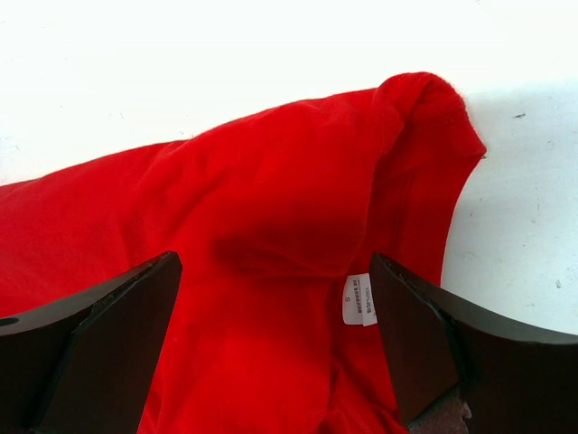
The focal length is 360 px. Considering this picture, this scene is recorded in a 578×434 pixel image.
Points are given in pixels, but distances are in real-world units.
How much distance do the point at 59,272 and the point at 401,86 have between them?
0.207 m

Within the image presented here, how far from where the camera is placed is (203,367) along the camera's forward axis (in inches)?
8.38

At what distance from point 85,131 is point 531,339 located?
21.8cm

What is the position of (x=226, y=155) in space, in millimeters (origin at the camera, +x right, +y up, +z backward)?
(-28, 29, -157)

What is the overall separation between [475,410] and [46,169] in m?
0.240

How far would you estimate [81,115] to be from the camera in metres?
0.193

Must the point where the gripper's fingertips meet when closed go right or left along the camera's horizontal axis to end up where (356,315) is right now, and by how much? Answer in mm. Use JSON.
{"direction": "right", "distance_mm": 40}

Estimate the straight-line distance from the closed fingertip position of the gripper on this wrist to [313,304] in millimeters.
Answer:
49

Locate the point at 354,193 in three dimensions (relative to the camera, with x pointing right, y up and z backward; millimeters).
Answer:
(25, 11, -136)

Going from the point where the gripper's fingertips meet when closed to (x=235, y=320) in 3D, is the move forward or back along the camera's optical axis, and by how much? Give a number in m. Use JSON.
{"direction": "forward", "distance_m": 0.051}

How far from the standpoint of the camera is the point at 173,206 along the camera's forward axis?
172 millimetres

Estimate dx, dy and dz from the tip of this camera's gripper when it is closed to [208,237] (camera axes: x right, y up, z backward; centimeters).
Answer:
(-3.3, 0.9, -2.2)

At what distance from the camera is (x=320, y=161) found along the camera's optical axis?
0.138m

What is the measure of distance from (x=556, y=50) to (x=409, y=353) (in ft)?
0.434

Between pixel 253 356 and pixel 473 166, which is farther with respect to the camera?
pixel 253 356

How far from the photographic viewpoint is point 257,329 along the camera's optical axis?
199mm

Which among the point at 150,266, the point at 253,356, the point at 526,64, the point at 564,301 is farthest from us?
the point at 253,356

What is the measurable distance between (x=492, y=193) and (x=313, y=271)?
9.0cm

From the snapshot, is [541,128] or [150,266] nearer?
[150,266]

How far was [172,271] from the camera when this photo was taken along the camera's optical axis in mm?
141

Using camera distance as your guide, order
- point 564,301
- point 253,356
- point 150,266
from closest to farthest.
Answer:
point 150,266
point 564,301
point 253,356

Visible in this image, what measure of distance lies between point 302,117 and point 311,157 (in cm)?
1.7

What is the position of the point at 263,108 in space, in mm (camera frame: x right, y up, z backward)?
(-13, 55, -170)

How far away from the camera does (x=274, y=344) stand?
19.9 cm

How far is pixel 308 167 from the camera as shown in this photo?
0.459 ft

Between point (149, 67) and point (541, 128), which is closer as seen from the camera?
point (541, 128)

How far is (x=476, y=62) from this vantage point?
0.477ft
